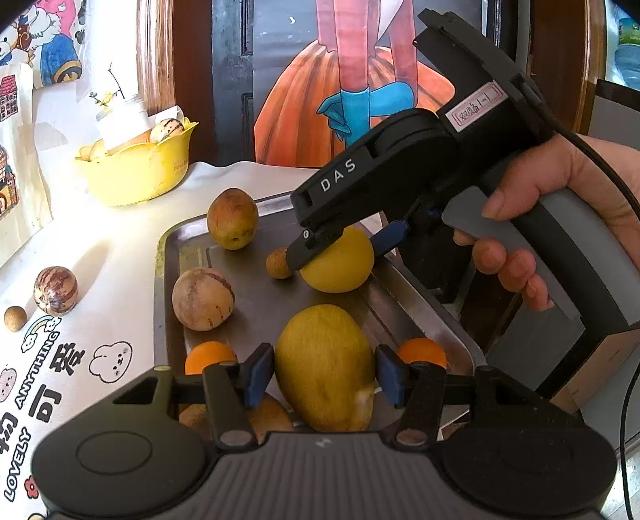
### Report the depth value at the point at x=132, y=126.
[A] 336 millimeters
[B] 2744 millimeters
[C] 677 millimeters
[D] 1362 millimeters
A

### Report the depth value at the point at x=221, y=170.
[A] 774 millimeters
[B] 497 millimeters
B

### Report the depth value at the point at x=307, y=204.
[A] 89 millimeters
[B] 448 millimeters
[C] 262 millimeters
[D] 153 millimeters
D

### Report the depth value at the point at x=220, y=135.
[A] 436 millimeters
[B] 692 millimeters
B

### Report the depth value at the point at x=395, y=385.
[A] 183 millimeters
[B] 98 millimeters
B

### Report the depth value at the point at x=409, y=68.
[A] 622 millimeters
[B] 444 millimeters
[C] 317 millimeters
A

